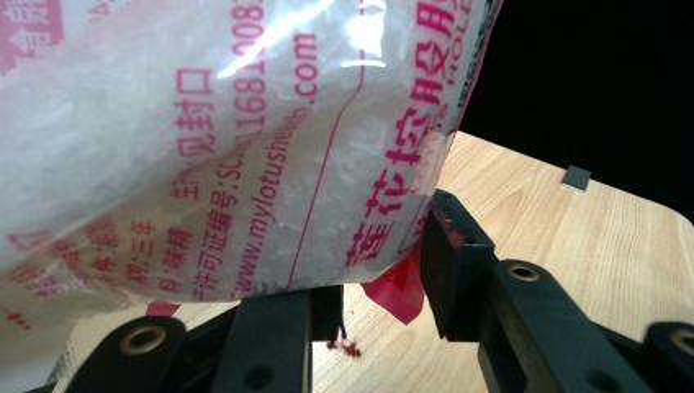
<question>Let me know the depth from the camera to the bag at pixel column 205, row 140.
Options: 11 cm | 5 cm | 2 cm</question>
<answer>5 cm</answer>
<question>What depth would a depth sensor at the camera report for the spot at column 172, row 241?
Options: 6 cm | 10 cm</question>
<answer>6 cm</answer>
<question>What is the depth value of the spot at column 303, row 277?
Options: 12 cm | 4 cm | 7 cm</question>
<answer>7 cm</answer>
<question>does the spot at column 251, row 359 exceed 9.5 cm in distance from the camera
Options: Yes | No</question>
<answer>No</answer>
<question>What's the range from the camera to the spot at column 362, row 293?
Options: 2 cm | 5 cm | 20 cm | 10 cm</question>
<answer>20 cm</answer>
